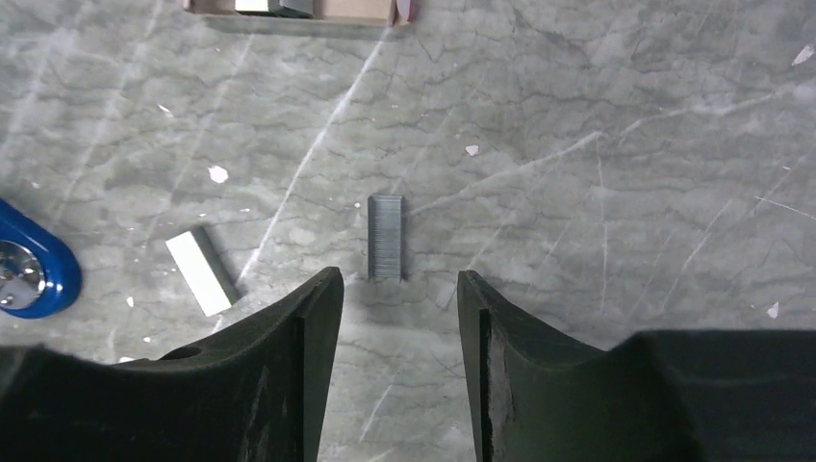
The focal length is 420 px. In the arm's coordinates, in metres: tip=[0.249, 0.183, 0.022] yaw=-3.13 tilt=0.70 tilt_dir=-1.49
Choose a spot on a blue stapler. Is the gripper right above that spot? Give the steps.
Blue stapler: pixel (40, 274)
Where the gripper would land: (403, 269)
Error right in the picture ≈ -0.143 m
Error up in the picture ≈ -0.001 m
Picture right, in the arm's axes = (cos(yaw), sin(yaw)) = (cos(-3.13), sin(-3.13)) = (-1.000, -0.012)
Picture up, in the arm's axes = (-sin(yaw), cos(yaw)) = (0.012, -1.000)
Move = error right * picture right + error up * picture up = -0.143 * (-1.000, -0.012) + (-0.001) * (0.012, -1.000) = (0.143, 0.003) m
Goal = tip + move = (0.249, 0.183) + (0.143, 0.003) = (0.392, 0.186) m
Length of the move = sqrt(0.143^2 + 0.003^2) = 0.143 m
Lined up (within 0.02 m)? 0.143 >= 0.02, so no
